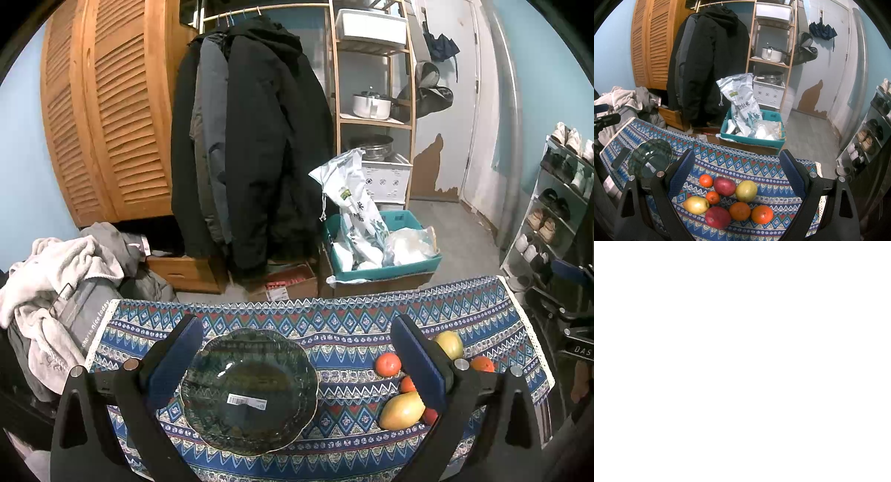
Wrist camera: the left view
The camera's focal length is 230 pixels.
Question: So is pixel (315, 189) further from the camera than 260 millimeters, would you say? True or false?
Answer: True.

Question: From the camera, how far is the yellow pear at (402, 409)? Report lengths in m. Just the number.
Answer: 0.257

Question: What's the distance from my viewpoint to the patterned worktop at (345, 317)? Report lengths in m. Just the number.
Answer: 0.454

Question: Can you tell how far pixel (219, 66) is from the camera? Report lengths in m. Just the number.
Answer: 0.431

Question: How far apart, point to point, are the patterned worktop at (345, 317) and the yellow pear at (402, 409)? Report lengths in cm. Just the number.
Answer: 23.0

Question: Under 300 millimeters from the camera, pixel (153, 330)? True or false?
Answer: False.

